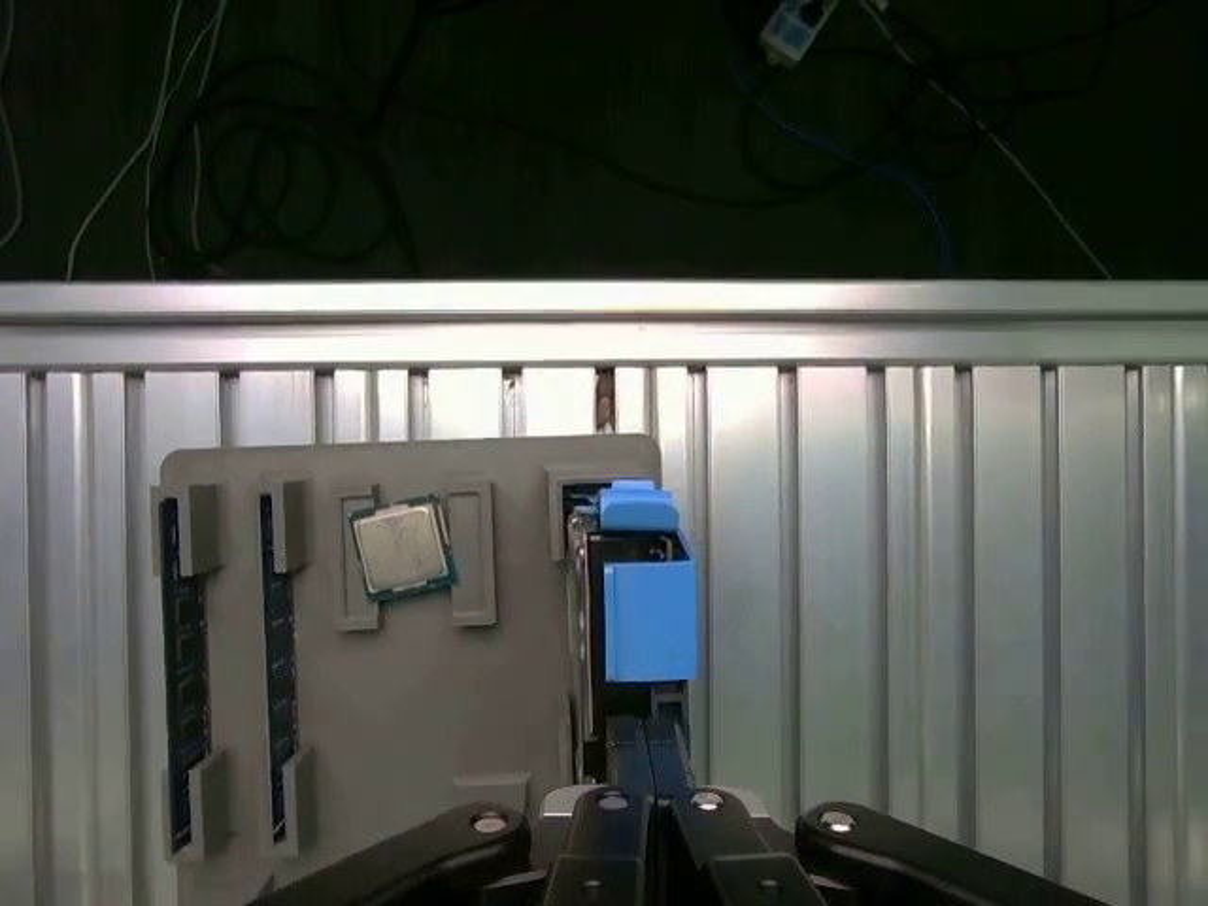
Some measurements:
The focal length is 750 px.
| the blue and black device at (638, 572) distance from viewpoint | 6 inches. |
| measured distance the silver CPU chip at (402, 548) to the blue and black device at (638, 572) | 6 inches. |
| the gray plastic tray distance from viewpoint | 12 inches. |
